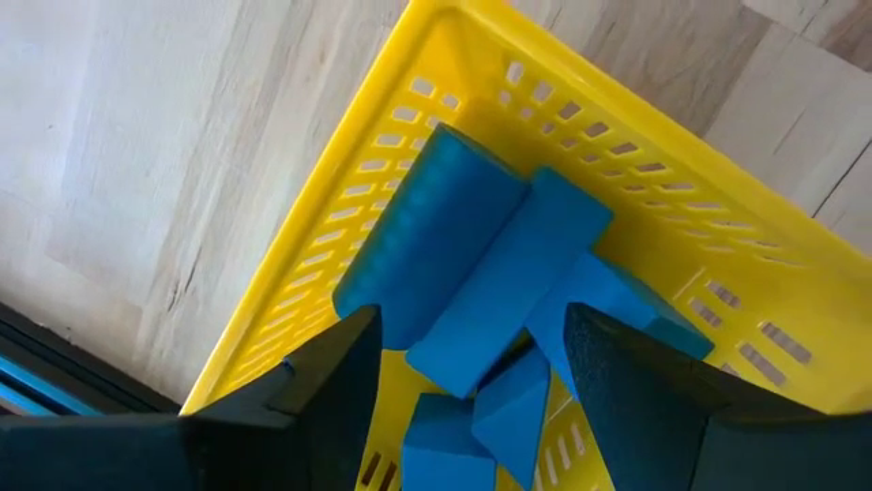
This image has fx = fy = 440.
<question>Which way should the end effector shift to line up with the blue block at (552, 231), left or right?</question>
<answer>Right.</answer>
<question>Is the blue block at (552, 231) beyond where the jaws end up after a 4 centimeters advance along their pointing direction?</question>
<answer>no</answer>
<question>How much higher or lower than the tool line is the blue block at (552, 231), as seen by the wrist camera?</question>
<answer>About 1.9 centimeters up.</answer>
